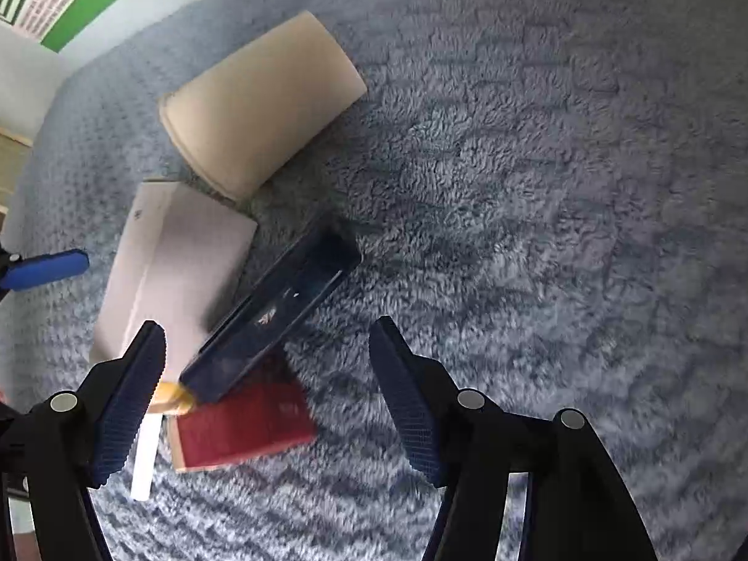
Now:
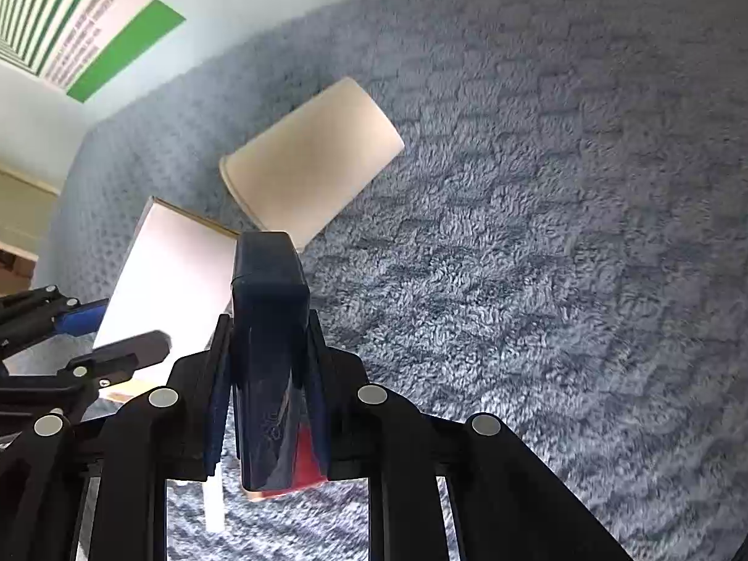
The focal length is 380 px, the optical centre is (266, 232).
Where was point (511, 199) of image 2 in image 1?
[484, 153]
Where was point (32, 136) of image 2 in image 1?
[9, 87]
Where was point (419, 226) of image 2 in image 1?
[376, 177]
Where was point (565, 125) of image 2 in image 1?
[552, 78]
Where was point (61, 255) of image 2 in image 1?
[27, 206]
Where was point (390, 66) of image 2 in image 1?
[362, 9]
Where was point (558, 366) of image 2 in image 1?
[529, 352]
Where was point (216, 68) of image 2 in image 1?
[187, 15]
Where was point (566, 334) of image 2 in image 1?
[541, 316]
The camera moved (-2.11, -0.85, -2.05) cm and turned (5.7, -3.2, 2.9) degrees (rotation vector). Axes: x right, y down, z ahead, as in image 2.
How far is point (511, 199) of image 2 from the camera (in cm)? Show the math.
In image 1: (484, 153)
Lens distortion: too large to triangulate
Estimated depth ≈ 15.9 cm
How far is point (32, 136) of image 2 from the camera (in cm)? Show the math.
In image 1: (9, 87)
Lens distortion: too large to triangulate
Estimated depth ≈ 117.5 cm
